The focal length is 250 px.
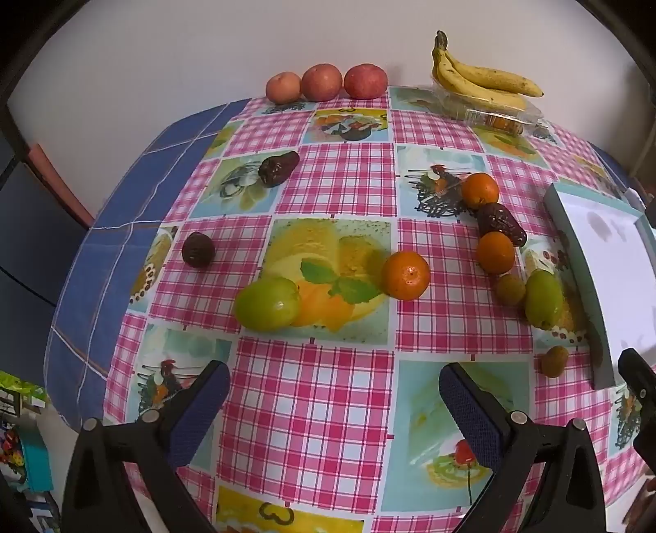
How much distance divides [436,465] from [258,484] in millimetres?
130

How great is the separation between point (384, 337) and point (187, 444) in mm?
151

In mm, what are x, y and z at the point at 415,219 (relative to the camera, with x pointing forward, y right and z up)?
(226, 80, 66)

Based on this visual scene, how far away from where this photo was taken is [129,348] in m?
0.204

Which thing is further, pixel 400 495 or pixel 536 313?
pixel 536 313

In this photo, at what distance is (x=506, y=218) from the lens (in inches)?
7.09

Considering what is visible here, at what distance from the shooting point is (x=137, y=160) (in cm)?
42.1

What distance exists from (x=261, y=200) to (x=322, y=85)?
27.3cm

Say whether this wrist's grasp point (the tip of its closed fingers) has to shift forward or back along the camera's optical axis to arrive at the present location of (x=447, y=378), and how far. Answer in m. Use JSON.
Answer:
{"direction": "back", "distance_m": 0.039}

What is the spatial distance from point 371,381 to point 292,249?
0.134 meters

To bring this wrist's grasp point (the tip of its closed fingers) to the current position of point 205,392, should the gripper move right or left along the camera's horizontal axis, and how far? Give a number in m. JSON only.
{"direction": "left", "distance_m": 0.045}

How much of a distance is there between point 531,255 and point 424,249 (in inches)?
4.73

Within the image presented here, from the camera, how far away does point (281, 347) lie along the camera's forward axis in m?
0.189

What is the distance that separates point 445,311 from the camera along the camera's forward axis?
0.606 ft

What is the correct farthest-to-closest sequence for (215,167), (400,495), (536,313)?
(215,167)
(536,313)
(400,495)

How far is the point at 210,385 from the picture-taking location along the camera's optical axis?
3.18 inches

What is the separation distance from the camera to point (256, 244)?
0.776ft

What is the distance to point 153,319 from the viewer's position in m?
0.216

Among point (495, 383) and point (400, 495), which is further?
point (495, 383)

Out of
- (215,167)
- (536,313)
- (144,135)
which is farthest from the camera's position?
(144,135)

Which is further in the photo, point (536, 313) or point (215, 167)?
point (215, 167)

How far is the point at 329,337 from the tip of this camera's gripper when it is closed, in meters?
0.058

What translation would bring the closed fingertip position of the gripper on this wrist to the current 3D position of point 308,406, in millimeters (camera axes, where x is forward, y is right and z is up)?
(36, -16, -50)

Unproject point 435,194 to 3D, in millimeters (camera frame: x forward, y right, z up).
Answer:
(238, 110, 99)

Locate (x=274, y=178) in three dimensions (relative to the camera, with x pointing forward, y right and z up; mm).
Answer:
(250, -63, 119)

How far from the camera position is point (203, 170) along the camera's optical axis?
31.7cm

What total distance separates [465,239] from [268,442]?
24.0 cm
